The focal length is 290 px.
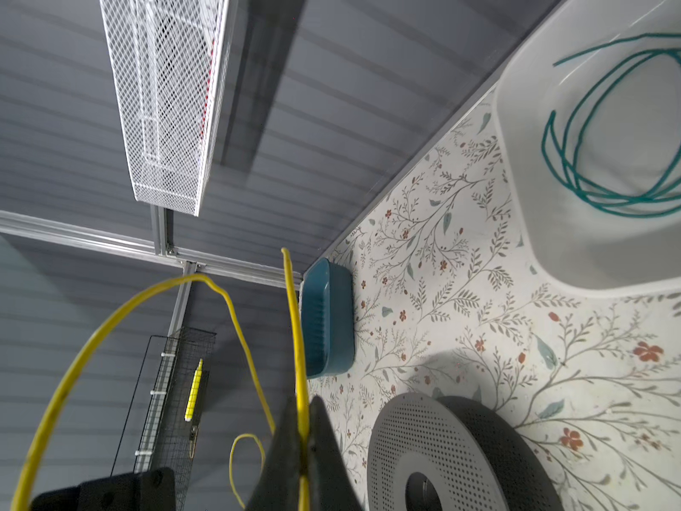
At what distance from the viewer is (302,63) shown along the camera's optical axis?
1.348 feet

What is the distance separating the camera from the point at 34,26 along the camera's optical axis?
329mm

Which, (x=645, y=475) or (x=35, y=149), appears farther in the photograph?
(x=35, y=149)

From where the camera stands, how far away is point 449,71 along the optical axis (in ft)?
1.45

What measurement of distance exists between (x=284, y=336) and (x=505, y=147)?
2.665 feet

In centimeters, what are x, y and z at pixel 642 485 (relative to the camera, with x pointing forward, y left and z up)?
(23.6, -21.1, -15.2)

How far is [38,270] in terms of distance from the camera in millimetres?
676

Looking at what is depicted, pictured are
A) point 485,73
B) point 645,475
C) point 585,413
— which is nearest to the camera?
point 645,475

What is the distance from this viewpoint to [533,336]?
1.033 ft

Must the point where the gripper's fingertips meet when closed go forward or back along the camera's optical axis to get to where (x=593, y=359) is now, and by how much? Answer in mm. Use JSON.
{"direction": "forward", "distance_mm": 177}

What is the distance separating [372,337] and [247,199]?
0.41 m

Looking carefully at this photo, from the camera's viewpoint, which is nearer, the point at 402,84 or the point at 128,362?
the point at 402,84

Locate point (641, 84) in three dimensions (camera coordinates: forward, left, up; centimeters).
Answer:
(27.4, -25.1, 13.6)

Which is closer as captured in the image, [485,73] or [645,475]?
[645,475]

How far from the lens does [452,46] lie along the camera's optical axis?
412 millimetres

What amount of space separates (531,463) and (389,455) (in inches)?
5.71

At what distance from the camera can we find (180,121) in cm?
33.1

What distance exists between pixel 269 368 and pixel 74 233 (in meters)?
0.68

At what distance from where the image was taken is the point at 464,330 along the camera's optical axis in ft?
1.26

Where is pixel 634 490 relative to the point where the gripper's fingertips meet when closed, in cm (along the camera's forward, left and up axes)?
(14.4, -22.2, -10.9)

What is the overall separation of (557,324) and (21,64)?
76.0 centimetres

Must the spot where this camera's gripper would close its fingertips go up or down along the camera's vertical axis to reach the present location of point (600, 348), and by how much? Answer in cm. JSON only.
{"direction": "down", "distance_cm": 2.3}

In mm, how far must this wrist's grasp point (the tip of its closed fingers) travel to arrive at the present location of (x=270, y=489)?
36

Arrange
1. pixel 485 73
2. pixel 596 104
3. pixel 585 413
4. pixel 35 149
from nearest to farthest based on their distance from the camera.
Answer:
1. pixel 585 413
2. pixel 596 104
3. pixel 485 73
4. pixel 35 149

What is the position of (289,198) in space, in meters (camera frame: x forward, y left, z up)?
(0.675, 0.127, 0.129)

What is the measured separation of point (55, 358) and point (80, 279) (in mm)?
197

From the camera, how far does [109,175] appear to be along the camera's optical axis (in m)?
0.57
